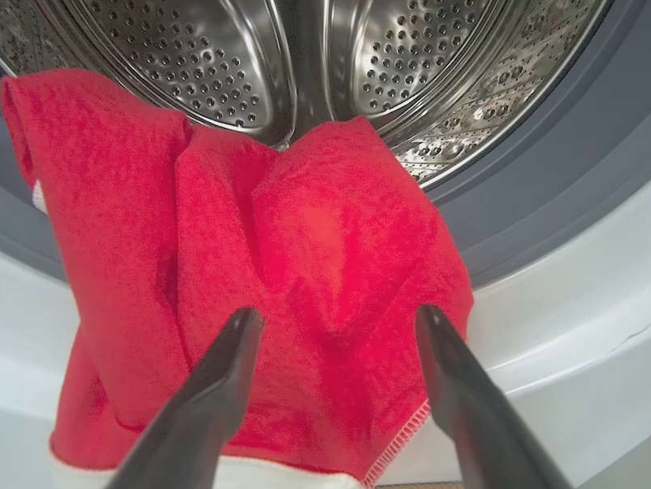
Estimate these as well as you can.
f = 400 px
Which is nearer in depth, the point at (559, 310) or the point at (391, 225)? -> the point at (391, 225)
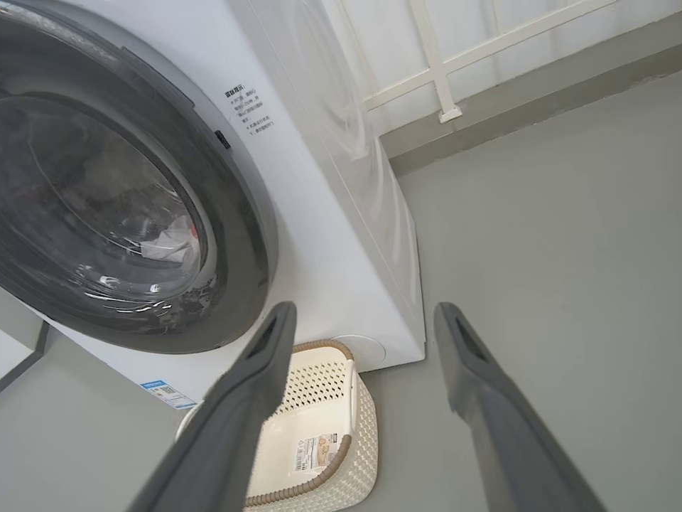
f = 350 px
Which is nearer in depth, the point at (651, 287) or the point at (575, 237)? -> the point at (651, 287)
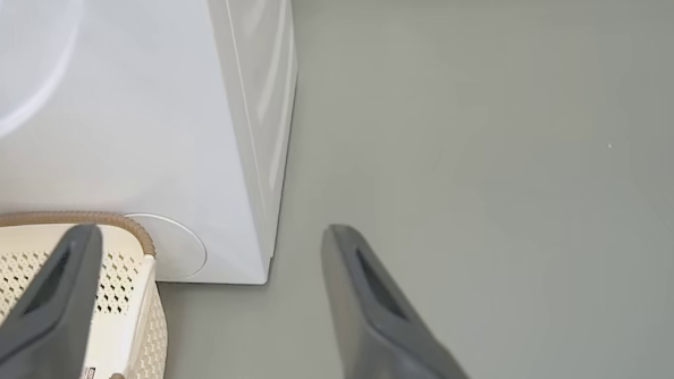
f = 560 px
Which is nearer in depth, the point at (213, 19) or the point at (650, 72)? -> the point at (213, 19)
